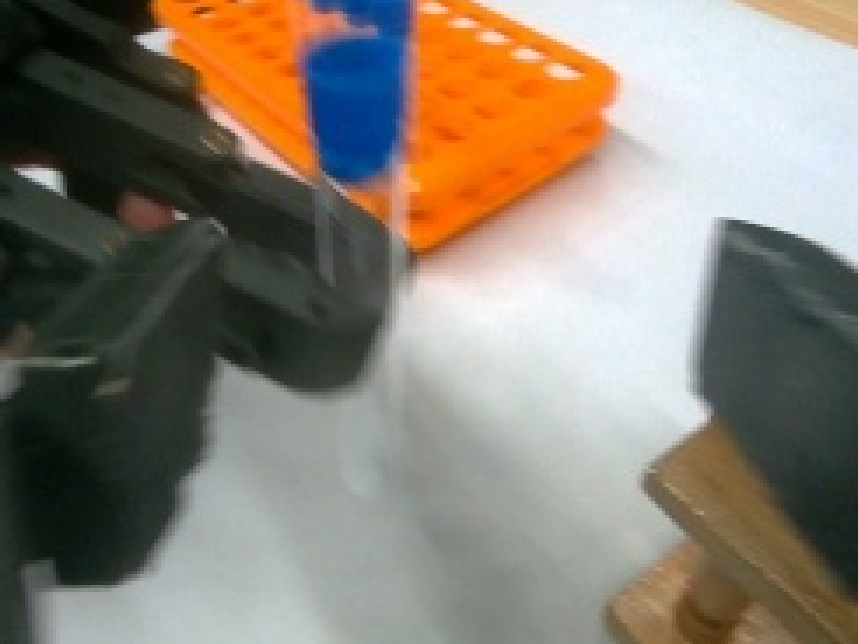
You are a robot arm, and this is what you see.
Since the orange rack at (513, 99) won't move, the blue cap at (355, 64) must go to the right in the image to meet it.
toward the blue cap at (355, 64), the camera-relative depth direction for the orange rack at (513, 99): closer
